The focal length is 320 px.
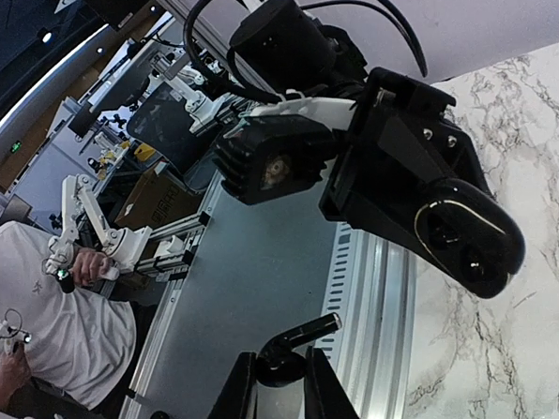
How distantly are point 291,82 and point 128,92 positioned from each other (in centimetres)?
80.5

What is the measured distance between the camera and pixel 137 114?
209.4cm

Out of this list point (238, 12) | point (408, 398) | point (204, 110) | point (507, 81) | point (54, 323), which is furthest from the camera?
point (204, 110)

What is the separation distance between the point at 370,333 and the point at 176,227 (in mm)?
618

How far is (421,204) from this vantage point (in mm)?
140

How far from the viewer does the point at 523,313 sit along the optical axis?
0.777 ft

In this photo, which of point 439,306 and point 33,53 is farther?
point 33,53

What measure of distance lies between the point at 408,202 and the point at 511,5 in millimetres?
549

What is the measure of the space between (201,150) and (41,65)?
3514mm

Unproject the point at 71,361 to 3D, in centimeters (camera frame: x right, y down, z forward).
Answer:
(-57.0, 42.2, 69.7)

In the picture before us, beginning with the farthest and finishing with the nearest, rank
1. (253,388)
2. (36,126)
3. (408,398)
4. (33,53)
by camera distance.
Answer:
1. (36,126)
2. (33,53)
3. (408,398)
4. (253,388)

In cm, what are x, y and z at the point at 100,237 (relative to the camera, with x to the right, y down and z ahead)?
(-53.9, 8.8, 87.4)

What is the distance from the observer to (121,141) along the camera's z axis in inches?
119.93

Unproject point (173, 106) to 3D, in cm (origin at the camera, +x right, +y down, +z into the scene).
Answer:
(-78.0, -75.1, 219.8)

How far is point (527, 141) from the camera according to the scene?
327 mm

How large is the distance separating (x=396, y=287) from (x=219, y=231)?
1.463 ft

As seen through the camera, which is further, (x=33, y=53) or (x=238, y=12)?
(x=33, y=53)

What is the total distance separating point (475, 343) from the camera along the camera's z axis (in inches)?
10.04

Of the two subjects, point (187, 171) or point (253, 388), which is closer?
point (253, 388)

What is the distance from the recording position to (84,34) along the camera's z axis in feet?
12.730

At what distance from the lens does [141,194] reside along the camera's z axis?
2445mm

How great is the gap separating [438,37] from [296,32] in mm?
466

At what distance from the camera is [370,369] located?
0.315m
